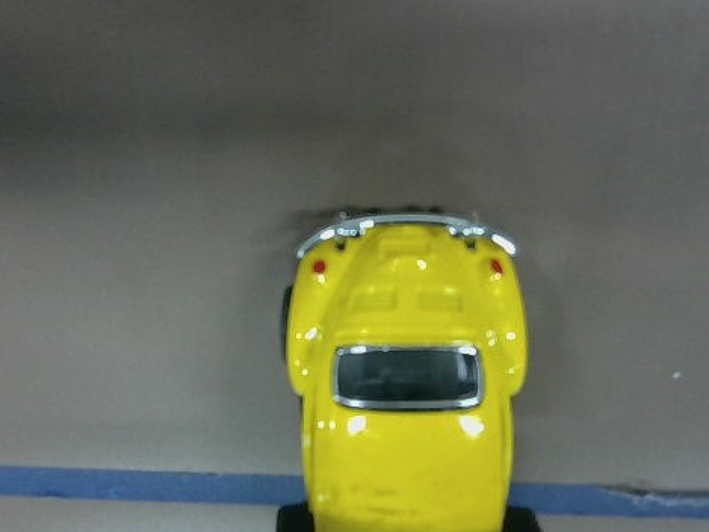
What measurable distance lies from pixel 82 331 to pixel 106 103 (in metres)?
0.053

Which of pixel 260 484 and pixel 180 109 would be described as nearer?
pixel 180 109

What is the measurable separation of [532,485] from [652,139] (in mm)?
88

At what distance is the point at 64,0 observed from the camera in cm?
13.0

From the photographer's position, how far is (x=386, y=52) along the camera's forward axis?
12.9 cm

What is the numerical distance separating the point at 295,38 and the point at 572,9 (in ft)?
0.161

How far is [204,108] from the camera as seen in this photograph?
136mm

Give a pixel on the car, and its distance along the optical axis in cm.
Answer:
[405,417], 12.7 cm

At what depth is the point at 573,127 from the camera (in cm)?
13.4

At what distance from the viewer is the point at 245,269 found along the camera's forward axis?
151mm

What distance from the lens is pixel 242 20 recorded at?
0.424 feet

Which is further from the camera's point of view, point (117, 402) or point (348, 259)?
point (117, 402)

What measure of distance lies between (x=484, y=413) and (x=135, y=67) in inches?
3.62

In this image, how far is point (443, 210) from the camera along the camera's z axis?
14.2 centimetres

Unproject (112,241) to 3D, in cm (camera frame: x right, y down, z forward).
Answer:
(-5.1, -0.5, 14.9)

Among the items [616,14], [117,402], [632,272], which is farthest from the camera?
[117,402]

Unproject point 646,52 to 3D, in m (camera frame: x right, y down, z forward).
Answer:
(0.052, -0.038, 0.128)

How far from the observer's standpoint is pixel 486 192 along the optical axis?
14.0 cm
